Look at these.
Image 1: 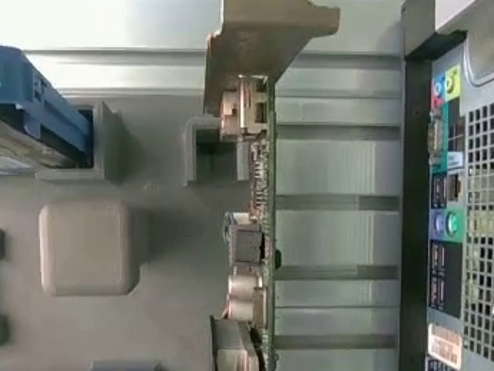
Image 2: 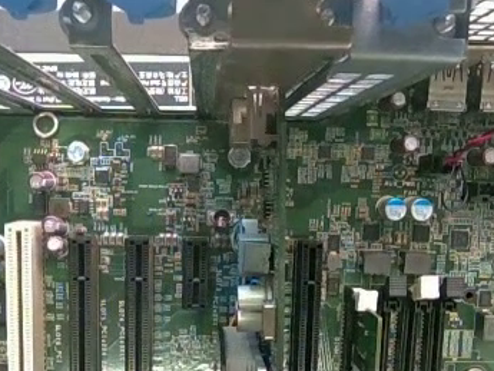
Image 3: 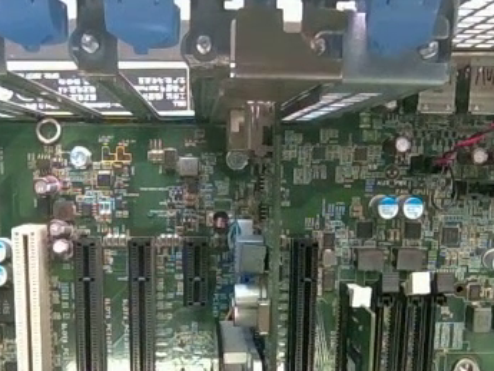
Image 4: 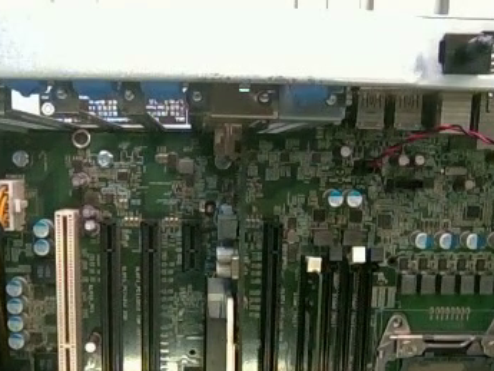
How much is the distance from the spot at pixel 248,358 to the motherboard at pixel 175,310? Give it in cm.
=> 4.6 centimetres
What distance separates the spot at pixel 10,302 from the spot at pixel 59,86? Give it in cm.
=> 14.7 centimetres
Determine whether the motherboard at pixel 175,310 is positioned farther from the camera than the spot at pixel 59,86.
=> Yes
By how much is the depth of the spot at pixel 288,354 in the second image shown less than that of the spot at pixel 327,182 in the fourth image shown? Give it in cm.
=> 8.3 centimetres
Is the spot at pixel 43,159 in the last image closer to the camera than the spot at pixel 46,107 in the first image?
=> No
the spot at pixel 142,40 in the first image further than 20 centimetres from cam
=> Yes
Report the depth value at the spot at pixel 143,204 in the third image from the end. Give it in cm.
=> 20.5 centimetres
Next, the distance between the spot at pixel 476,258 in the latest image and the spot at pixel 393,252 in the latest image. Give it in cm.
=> 4.4 centimetres
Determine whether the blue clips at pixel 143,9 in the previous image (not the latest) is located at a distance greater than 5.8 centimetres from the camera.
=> Yes
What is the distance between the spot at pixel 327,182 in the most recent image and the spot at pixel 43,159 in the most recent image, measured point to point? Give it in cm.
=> 14.2 centimetres
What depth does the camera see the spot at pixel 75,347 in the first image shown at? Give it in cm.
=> 30.0 centimetres
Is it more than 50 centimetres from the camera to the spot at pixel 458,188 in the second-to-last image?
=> No
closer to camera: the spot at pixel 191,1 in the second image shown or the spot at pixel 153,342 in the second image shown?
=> The spot at pixel 191,1 in the second image shown
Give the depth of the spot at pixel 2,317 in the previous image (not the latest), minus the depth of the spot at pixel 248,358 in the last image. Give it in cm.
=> -8.0 centimetres
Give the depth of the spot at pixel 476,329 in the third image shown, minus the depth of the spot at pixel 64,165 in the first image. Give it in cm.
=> -4.5 centimetres
